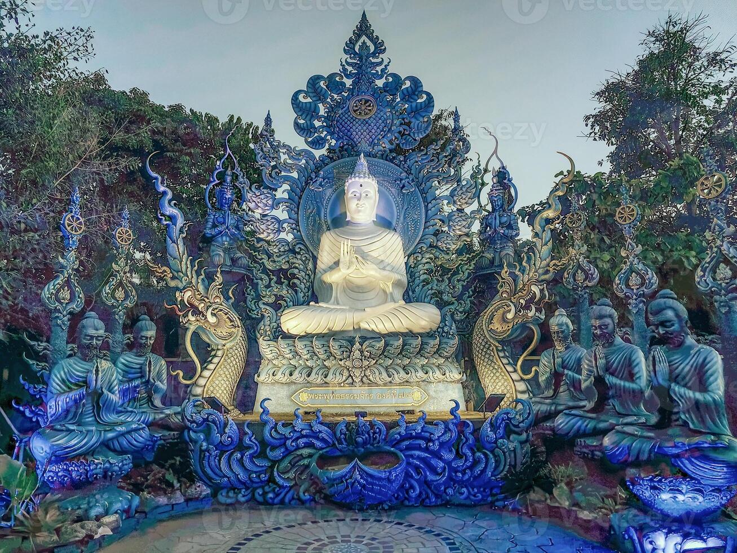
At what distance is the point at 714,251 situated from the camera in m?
5.59

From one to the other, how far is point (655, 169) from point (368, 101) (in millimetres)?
4218

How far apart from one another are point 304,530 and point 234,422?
1.46m

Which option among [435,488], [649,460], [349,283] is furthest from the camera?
[349,283]

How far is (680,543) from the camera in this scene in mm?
4859

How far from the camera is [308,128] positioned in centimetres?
791

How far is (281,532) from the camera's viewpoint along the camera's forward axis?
18.9 ft

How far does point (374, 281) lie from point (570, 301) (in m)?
2.44

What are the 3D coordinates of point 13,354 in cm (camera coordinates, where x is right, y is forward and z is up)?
(-420, 688, -92)

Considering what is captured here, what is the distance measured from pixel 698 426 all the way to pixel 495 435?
6.59 feet

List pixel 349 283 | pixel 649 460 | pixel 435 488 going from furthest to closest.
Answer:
pixel 349 283 > pixel 435 488 > pixel 649 460

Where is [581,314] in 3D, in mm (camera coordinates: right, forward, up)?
(2430, 6648, -429)

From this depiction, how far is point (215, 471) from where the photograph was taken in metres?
6.50

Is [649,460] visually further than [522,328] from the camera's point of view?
No

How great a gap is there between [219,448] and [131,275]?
2414 mm

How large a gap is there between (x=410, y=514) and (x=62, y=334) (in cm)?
427

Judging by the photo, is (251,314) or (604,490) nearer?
(604,490)

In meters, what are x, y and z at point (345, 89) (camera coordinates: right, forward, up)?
(-0.32, 7.97, 2.56)

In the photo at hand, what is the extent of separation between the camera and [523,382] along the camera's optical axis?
6969mm

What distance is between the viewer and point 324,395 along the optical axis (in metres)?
7.01

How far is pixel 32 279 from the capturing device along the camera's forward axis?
7.72 m

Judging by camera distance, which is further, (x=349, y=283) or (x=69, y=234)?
(x=349, y=283)

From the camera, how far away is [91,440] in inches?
243
